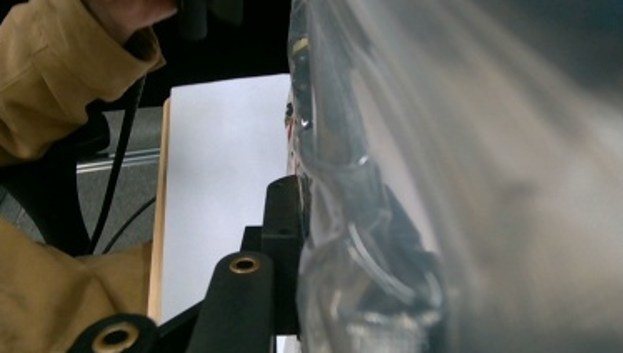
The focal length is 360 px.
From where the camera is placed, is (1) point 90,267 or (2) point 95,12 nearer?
(2) point 95,12

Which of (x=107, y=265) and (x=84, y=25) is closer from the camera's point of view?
(x=84, y=25)

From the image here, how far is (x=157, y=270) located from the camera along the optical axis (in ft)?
1.16

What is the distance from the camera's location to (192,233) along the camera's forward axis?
37.3 cm

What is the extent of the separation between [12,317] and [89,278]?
70 mm

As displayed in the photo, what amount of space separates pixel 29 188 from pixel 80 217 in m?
0.11

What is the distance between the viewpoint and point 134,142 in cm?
147.4

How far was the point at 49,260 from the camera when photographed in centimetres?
35.0

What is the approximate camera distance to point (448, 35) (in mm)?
240

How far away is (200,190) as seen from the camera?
1.363 ft

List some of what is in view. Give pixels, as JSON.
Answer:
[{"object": "crinkled bag", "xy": [408, 197]}]

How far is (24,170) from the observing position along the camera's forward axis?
44.9cm

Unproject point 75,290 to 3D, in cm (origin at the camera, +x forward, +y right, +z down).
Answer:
(34.1, -23.1, 11.2)

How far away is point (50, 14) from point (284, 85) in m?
0.32

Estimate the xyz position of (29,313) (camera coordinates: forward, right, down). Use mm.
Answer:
(306, -250, 122)

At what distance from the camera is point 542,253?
0.21 metres

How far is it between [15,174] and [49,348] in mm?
267

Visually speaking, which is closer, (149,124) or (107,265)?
(107,265)
